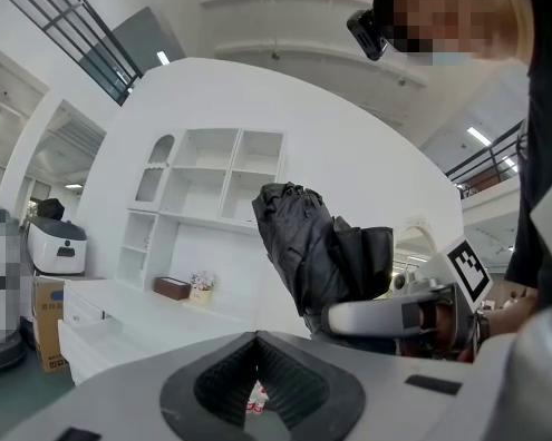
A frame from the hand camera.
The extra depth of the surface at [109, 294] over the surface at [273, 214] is 40.4 cm.
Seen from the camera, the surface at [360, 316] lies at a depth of 10.6 cm.
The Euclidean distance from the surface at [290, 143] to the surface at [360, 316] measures 139.5 cm.
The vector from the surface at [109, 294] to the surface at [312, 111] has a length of 199.8 cm.
